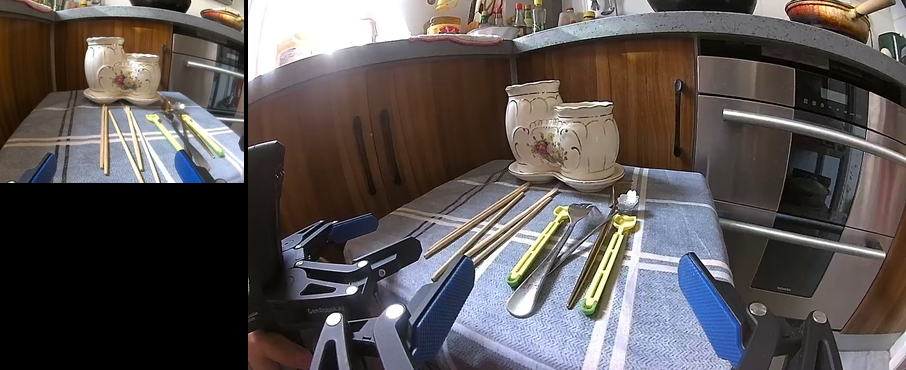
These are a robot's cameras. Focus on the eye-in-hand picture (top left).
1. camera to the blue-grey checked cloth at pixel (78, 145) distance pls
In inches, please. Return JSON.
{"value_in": 7.8}
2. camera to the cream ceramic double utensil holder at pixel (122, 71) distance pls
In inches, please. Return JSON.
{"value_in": 11.8}
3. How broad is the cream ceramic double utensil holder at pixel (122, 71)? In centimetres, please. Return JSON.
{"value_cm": 16.7}
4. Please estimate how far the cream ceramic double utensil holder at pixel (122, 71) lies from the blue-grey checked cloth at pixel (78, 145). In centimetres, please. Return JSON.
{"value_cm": 17.9}
